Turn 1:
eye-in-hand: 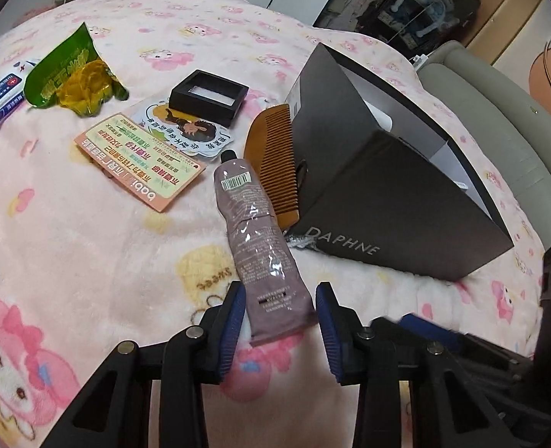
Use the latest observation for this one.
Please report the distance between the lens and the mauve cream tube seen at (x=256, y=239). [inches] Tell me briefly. Approximately 5.8 inches.
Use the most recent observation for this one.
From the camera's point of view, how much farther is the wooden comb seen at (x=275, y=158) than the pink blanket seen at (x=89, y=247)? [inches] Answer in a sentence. My estimate is 3.1 inches.
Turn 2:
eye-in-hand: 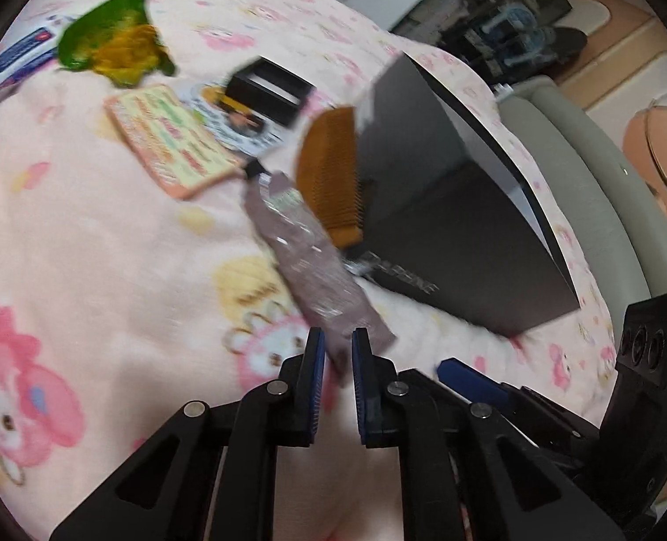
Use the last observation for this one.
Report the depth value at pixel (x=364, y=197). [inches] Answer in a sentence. I'd say 6.6 inches.
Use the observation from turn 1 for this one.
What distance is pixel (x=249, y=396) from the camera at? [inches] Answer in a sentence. I'd estimate 4.2 inches.
